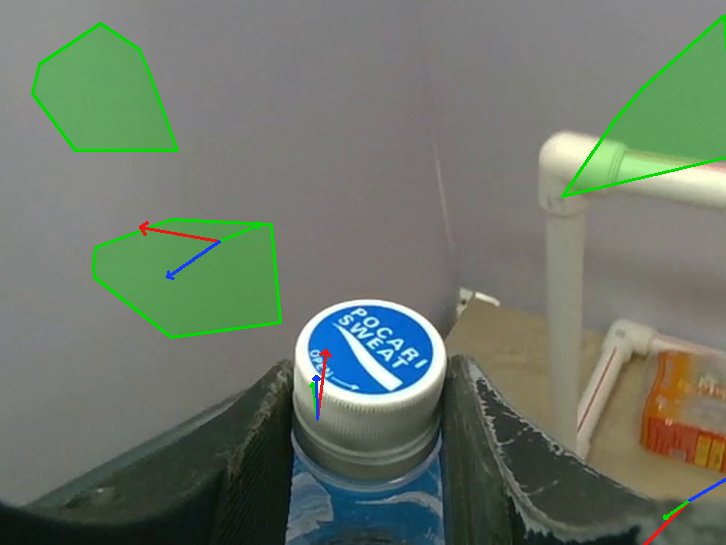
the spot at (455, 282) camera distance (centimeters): 84.6
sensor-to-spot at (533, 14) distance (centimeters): 54.5
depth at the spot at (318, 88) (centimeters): 54.1
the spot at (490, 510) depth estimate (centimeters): 7.9
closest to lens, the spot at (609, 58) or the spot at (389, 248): spot at (609, 58)
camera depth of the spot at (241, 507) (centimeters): 8.4
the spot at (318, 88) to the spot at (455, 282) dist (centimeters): 38.3
